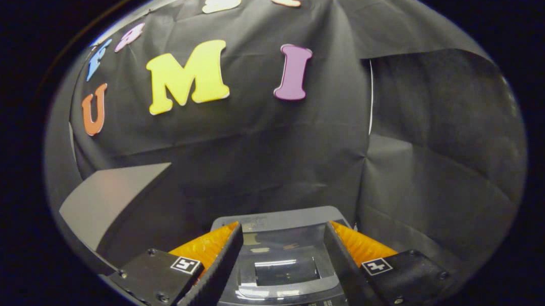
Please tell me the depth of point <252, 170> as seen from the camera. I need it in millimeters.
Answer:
Somewhere near 749 millimeters.
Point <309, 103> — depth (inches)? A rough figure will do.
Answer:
Looks like 26 inches.
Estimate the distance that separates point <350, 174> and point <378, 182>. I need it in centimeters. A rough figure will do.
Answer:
Approximately 15 centimeters.
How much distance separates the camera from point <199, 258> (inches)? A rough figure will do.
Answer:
About 3 inches from the camera.
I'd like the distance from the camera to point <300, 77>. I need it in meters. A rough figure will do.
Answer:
Roughly 0.60 meters from the viewpoint.
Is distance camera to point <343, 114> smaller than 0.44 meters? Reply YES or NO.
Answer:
NO
